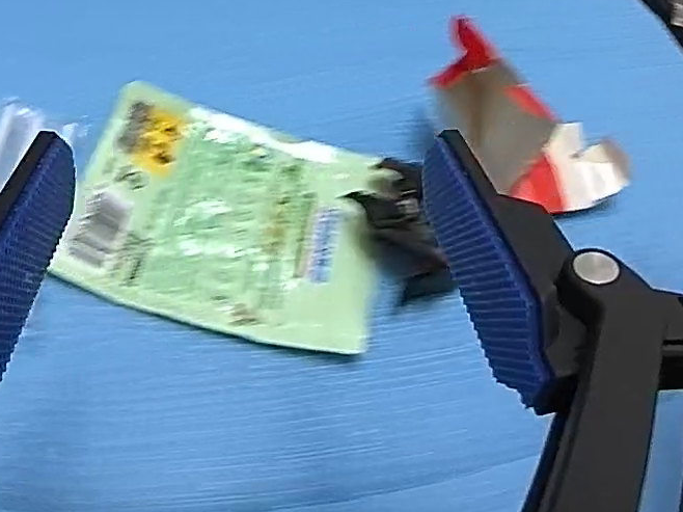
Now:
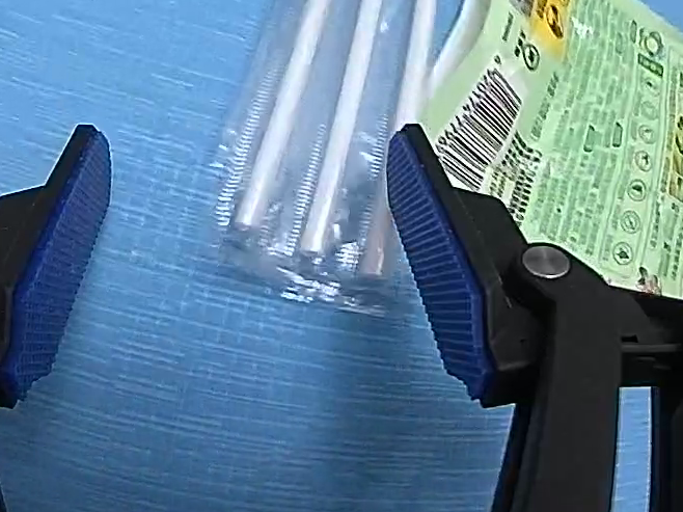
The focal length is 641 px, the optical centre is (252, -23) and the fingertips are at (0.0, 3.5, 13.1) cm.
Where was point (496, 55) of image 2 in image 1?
[102, 183]
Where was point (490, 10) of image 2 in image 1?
[97, 157]
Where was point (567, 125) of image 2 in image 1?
[174, 220]
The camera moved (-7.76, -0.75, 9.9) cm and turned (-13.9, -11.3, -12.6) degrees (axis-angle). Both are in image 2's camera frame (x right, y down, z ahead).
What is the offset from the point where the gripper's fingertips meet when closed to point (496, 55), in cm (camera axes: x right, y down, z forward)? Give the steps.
Same point in image 1: (102, 183)
Lens distortion: too large to triangulate
Estimated depth ≈ 14.7 cm
Right of the camera ≈ 5.9 cm
Down from the camera ≈ 1.9 cm
Offset = (right, down, depth) - fingertips = (5.9, 1.9, 14.7) - (0.0, 3.5, 13.1) = (5.9, -1.6, 1.6) cm
Would the fingertips close on that exact spot? no
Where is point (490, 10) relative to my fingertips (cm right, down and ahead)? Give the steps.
Same point in image 1: (97, 157)
Lens distortion: too large to triangulate
Estimated depth ≈ 15.3 cm
Right of the camera ≈ 6.0 cm
Down from the camera ≈ 0.8 cm
Offset = (right, down, depth) - fingertips = (6.0, 0.8, 15.3) - (0.0, 3.5, 13.1) = (6.0, -2.7, 2.2) cm
Would the fingertips close on that exact spot? no
